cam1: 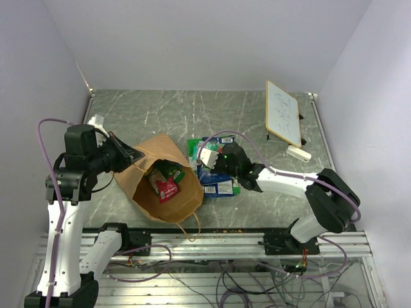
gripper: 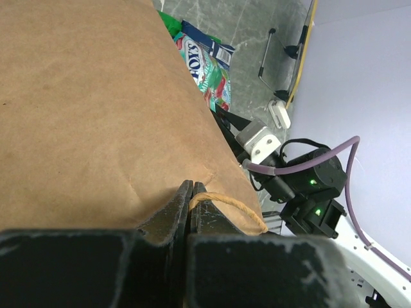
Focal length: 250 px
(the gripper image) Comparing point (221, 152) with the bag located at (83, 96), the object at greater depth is point (221, 152).
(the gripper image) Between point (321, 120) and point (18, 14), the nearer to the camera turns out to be point (18, 14).
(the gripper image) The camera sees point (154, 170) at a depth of 16.4 cm.
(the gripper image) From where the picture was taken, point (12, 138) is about 14.1 cm away.
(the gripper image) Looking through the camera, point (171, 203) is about 10.8 cm away.
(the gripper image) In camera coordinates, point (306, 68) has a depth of 92.8 cm.
